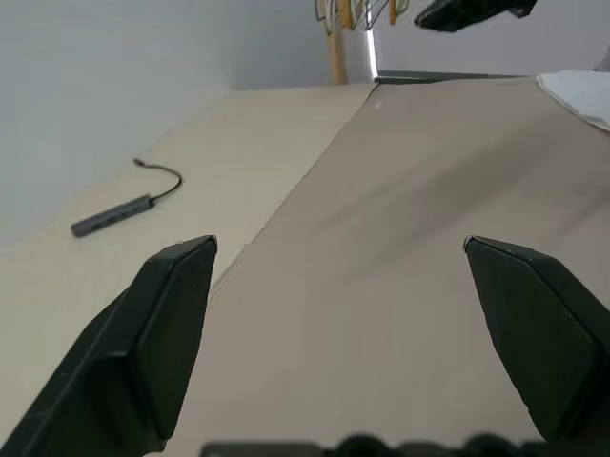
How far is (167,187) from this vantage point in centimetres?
64.0

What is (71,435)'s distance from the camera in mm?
57

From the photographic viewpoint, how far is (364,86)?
0.812 meters

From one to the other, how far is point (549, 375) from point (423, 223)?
342 mm

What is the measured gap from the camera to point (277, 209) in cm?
50.2

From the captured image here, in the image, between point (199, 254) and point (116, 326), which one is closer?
point (116, 326)

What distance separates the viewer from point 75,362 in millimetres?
60

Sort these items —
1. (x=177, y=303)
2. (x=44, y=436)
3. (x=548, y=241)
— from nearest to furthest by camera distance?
(x=44, y=436), (x=177, y=303), (x=548, y=241)

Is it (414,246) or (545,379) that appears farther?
(414,246)

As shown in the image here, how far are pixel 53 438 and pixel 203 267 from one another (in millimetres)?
45

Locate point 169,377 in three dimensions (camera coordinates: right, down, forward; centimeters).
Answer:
(-2.5, 2.8, 6.9)

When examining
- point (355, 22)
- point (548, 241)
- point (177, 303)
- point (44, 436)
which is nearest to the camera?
point (44, 436)

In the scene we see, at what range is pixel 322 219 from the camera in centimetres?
45.1

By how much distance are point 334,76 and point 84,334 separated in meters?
0.905

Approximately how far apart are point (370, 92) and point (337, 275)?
0.547 meters

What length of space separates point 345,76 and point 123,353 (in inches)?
35.56

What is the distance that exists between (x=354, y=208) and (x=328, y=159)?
0.165 metres

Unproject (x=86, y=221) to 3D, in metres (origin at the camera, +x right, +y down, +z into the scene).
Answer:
(-0.333, -0.009, 0.566)

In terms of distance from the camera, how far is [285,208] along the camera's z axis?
19.60 inches

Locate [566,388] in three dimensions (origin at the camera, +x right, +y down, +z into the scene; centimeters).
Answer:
(4.5, 2.8, 6.5)

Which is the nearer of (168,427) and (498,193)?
(168,427)

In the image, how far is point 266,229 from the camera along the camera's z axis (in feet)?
1.542

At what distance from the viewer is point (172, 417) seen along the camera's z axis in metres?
0.071
